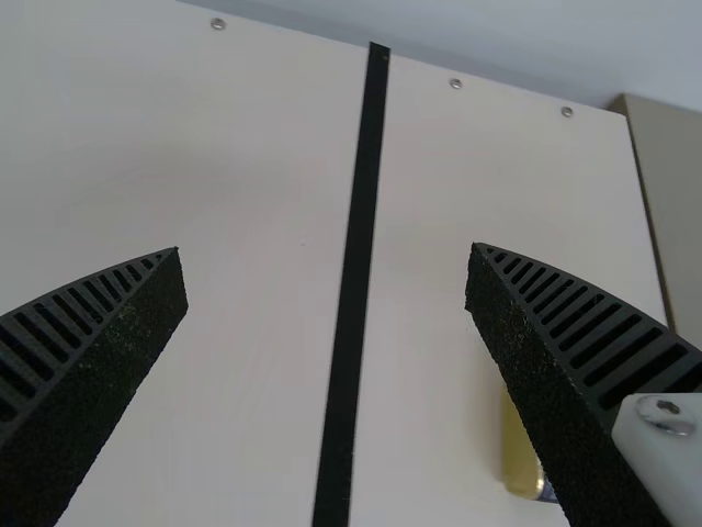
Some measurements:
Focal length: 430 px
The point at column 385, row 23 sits 493 mm from the camera.
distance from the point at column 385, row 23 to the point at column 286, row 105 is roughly 177 mm
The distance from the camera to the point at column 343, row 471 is 317 mm.
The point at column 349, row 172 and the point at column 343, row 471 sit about 255 mm from each other.
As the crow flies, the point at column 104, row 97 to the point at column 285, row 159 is 168 mm.
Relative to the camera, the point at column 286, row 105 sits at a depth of 417 mm.
